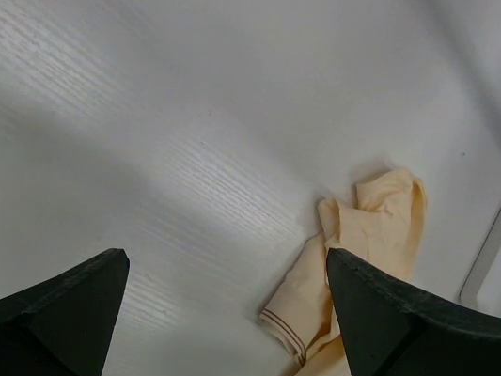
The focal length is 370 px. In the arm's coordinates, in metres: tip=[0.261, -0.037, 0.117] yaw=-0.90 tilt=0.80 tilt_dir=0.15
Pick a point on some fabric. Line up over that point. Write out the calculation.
Fabric: pixel (381, 230)
Going straight down, the gripper lands at: (156, 207)
Error right in the image ≈ 0.204 m
Error up in the image ≈ -0.039 m
Image right, in the arm's axes = (cos(yaw), sin(yaw)) = (cos(-0.90), sin(-0.90)) = (0.622, -0.783)
Image up, in the arm's axes = (-sin(yaw), cos(yaw)) = (0.783, 0.622)
Move = error right × image right + error up × image up = 0.204 × (0.622, -0.783) + (-0.039) × (0.783, 0.622) = (0.096, -0.184) m
New position = tip + move = (0.261, -0.037) + (0.096, -0.184) = (0.357, -0.221) m
Distance to move = √(0.096² + (-0.184)²) = 0.208 m
Lined up before the move (within 0.02 m)? 0.208 ≥ 0.02, so no
